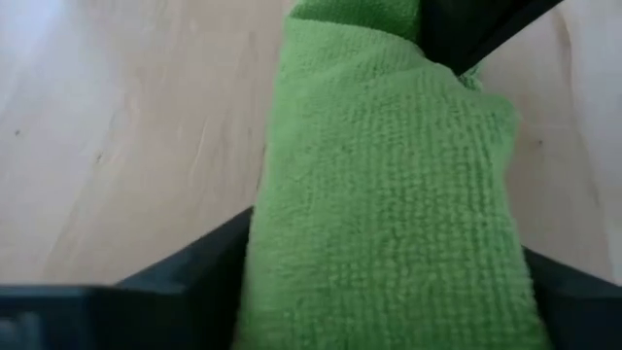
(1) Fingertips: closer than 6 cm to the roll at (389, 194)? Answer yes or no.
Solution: yes
